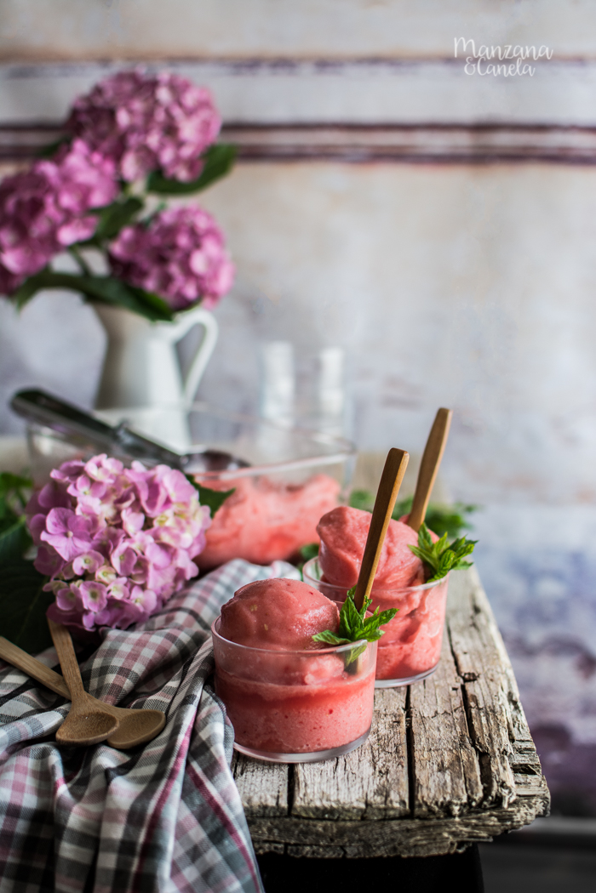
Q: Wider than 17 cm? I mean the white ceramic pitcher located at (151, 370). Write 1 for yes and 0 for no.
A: 0
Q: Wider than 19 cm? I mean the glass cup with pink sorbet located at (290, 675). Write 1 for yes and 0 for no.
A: 0
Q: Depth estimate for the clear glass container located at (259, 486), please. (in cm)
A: Approx. 69 cm
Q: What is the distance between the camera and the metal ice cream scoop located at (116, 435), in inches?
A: Approx. 29 in
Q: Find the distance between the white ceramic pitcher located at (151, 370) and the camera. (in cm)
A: Approx. 93 cm
